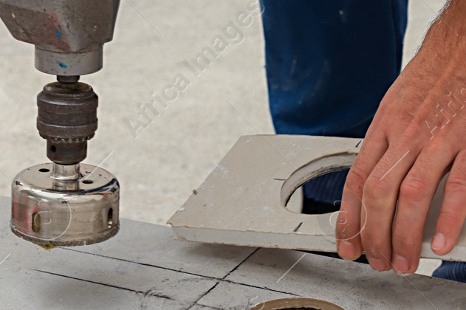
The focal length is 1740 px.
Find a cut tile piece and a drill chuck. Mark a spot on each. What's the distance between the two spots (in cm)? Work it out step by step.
Cut tile piece: pixel (302, 159), depth ≈ 130.5 cm
Drill chuck: pixel (67, 119), depth ≈ 112.1 cm
Offset in the image plane ≈ 16.7 cm
Depth offset = 130.5 - 112.1 = 18.4 cm
Total distance = √(offset in the image plane² + depth offset²) = √(16.7² + 18.4²) = 24.8 cm
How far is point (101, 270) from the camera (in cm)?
120.4
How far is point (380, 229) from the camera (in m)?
1.157
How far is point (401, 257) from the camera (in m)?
1.159
